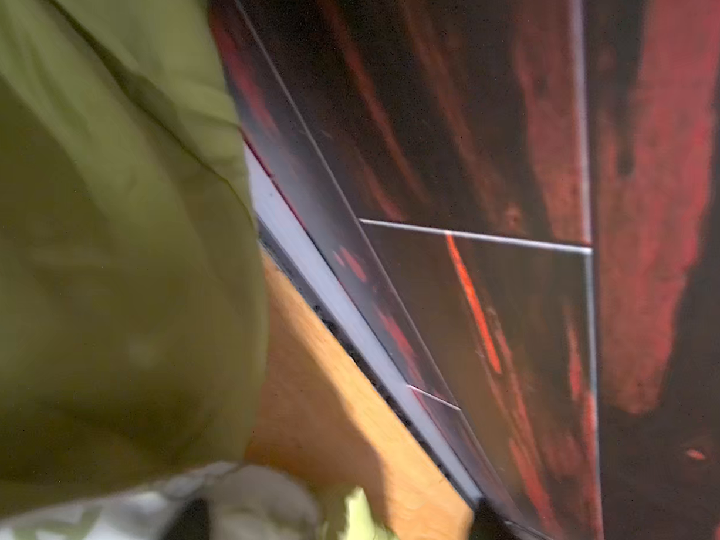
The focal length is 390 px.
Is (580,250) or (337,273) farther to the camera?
(337,273)

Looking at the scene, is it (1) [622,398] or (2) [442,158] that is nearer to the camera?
(2) [442,158]

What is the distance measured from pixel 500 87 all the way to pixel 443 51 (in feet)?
0.063

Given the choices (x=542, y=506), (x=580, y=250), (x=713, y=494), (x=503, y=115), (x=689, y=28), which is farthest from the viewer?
(x=542, y=506)

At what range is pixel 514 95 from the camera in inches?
4.77

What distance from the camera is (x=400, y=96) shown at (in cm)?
14.2

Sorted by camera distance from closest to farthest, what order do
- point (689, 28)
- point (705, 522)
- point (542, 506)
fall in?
point (689, 28), point (705, 522), point (542, 506)

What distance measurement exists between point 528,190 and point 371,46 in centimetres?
7.0

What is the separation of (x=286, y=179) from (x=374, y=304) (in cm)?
10.9

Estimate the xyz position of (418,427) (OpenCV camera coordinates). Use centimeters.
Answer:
(6.0, 15.5, 41.0)

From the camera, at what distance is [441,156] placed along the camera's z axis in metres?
0.152

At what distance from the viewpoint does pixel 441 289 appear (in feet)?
0.731

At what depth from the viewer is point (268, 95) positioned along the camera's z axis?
180 millimetres

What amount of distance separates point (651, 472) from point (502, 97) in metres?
0.248

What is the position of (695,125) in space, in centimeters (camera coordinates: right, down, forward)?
(8.0, -3.2, 10.3)

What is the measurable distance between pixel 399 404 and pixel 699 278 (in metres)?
0.279

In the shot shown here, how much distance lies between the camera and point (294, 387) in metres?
0.251

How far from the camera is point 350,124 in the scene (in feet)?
0.542

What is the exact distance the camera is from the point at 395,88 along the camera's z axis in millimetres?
141

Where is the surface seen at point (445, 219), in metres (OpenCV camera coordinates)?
(0.037, -0.020, 0.177)

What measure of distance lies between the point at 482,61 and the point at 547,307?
10.9 cm

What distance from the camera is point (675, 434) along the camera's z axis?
0.667 ft

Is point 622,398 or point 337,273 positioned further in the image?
point 337,273
